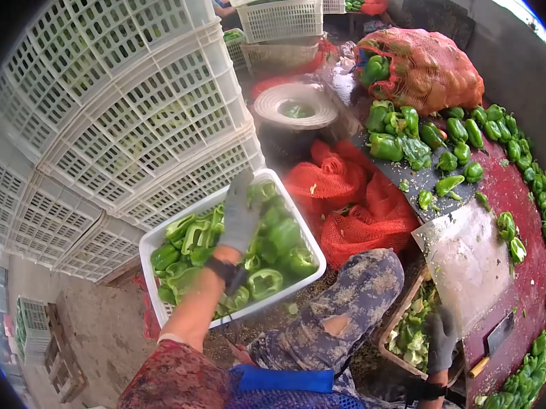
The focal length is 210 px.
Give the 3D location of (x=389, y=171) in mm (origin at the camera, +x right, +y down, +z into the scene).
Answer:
(346, -103, 555)

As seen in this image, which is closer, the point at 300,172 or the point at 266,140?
the point at 300,172

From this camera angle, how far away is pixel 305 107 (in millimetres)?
796

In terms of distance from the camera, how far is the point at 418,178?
52.1 cm

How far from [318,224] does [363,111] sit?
1.527ft

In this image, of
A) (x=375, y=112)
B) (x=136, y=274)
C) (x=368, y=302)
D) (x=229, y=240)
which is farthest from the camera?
(x=136, y=274)

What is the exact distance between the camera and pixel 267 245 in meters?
0.562

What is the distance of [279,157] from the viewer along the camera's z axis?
905 millimetres

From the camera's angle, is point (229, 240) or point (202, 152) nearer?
point (229, 240)

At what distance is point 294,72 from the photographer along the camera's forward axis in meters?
1.086

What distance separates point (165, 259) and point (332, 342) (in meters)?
0.536

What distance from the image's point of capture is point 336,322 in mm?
291

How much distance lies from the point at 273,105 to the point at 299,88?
0.161 meters

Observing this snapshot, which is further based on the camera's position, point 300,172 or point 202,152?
point 300,172

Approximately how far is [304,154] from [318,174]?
0.162m

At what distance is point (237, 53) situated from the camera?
1.203 meters

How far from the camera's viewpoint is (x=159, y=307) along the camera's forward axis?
20.09 inches

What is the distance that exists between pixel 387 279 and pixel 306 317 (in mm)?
156

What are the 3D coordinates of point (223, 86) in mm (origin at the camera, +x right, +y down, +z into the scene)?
(-106, -247, 382)

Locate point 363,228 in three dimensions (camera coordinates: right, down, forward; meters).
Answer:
(0.272, 0.070, 0.587)

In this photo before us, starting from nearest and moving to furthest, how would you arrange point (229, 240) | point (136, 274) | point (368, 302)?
point (368, 302), point (229, 240), point (136, 274)

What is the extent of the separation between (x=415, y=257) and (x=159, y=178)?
740 mm

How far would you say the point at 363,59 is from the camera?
0.547 meters
